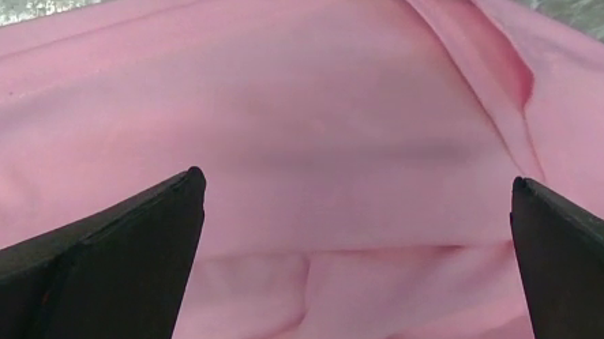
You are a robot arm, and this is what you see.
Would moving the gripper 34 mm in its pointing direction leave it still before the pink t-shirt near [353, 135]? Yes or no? yes
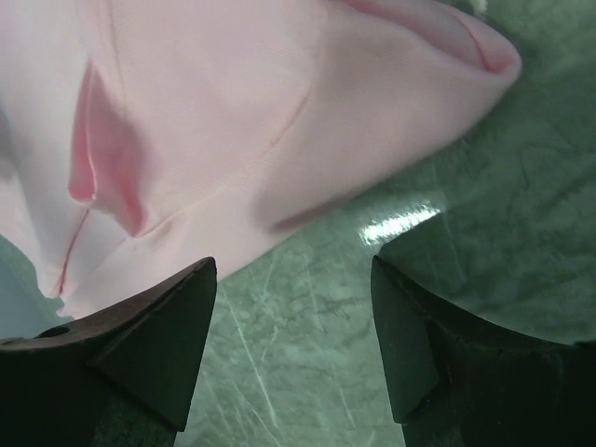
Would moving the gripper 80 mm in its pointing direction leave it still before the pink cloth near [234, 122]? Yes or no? no
